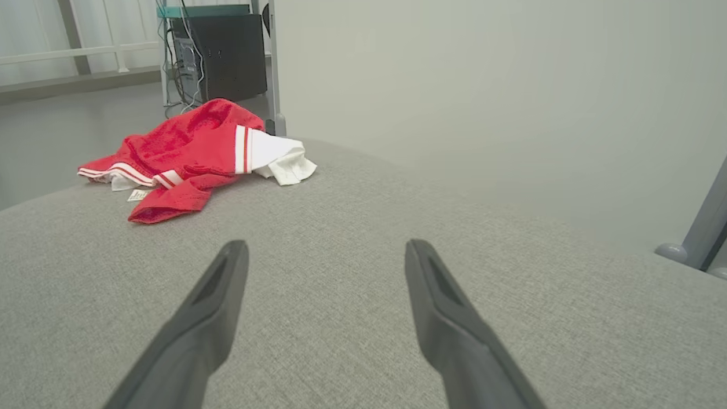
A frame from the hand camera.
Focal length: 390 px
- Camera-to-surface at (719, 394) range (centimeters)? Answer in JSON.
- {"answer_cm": 20.9}
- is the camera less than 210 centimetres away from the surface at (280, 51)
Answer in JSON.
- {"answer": true}
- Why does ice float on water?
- Ice floats because it is less dense than liquid water.
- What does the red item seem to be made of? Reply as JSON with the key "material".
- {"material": "fabric"}
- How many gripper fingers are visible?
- Two gripper fingers are visible.
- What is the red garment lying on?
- It is lying on a grey, speckled surface.
